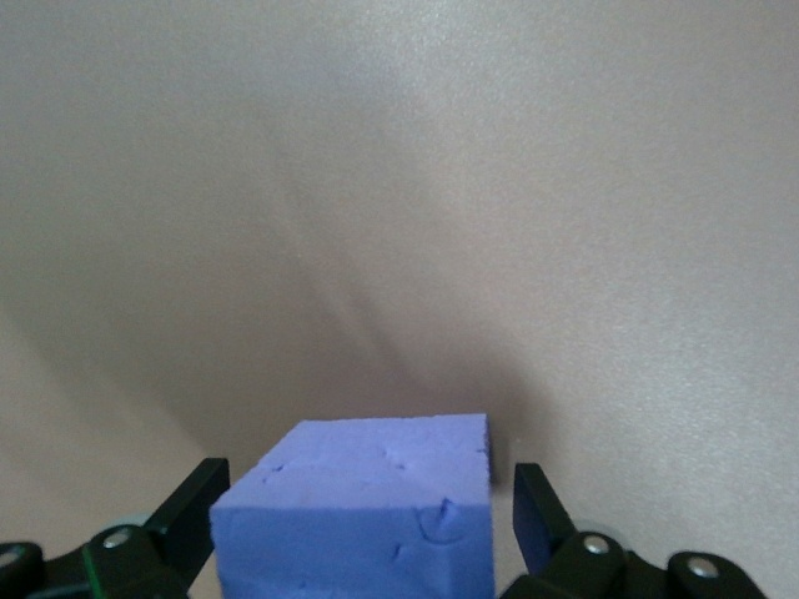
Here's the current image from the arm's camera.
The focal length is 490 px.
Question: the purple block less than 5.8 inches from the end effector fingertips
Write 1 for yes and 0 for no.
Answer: 1

